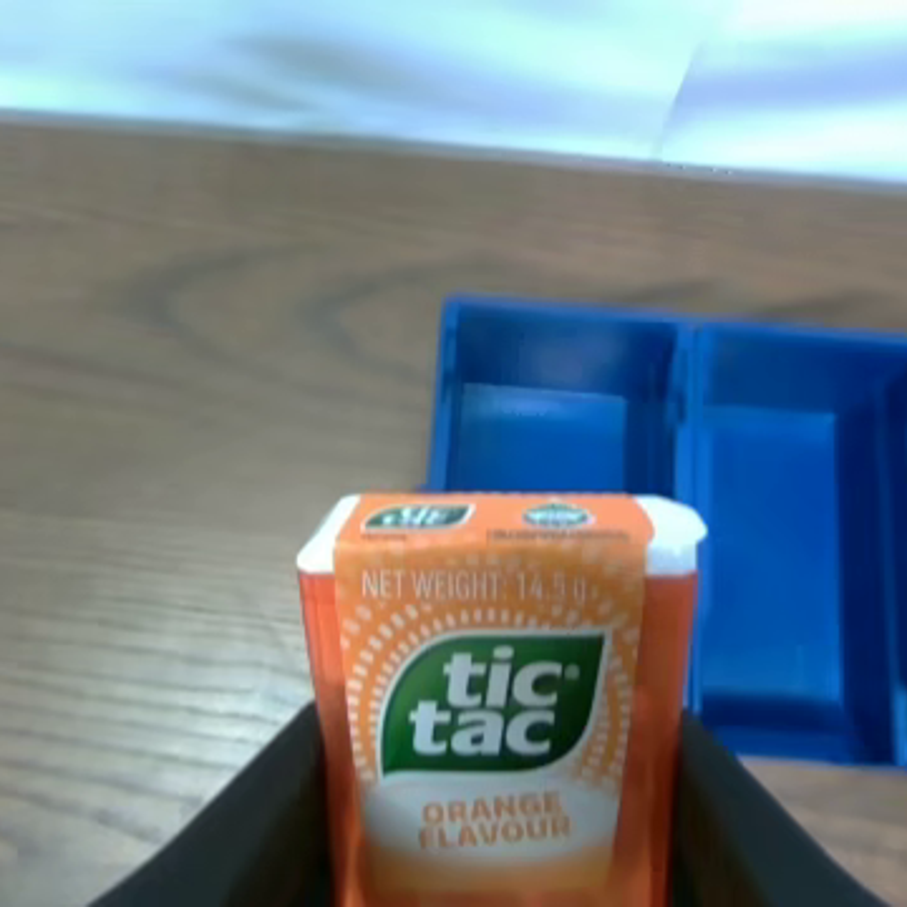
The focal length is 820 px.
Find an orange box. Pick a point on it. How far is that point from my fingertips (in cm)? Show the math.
Where the fingertips would meet: at (485, 758), depth ≈ 9.6 cm
Orange box: at (497, 603), depth ≈ 6.7 cm
Ahead = object depth - fingertip depth = 6.7 - 9.6 = -2.9 cm
Right of the fingertips ≈ 0.1 cm
Down from the fingertips ≈ -2.4 cm
Distance = √(ahead² + right² + down²) = √((-2.9)² + 0.1² + (-2.4)²) = 3.8 cm
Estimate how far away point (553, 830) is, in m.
0.072
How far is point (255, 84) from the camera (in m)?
0.393
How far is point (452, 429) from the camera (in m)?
0.328
